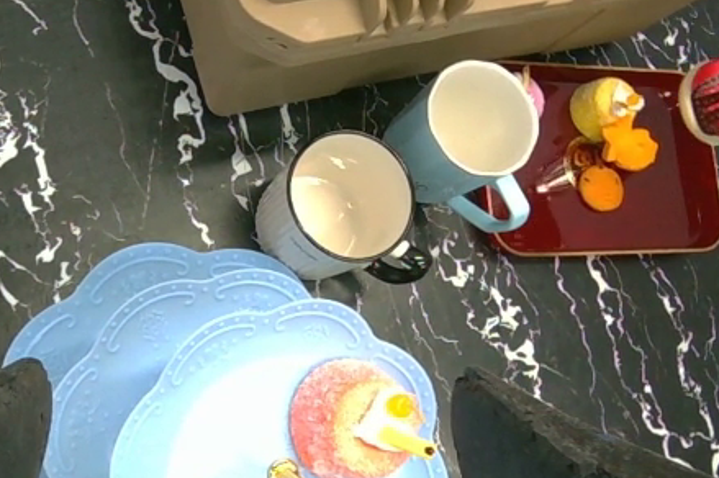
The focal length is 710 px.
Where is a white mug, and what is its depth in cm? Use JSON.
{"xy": [336, 202], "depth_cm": 45.9}
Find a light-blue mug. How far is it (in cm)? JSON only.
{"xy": [462, 133], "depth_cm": 47.3}
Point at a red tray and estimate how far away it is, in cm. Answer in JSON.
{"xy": [669, 218], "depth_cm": 63.5}
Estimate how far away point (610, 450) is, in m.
0.095
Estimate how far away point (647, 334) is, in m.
0.616
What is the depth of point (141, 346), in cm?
37.8
